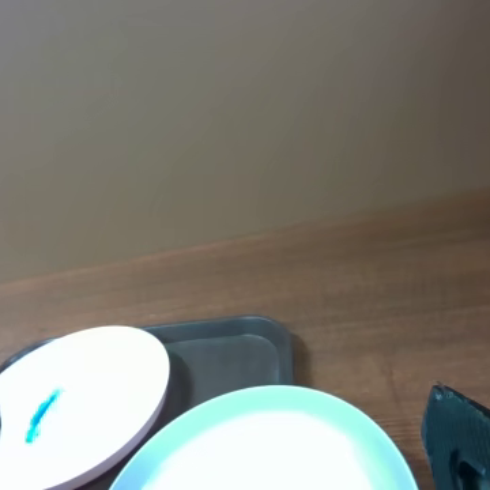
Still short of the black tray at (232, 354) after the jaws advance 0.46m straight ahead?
No
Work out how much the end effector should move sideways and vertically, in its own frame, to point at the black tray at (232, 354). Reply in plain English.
The gripper should go 0.017m to the right and 0.187m down.
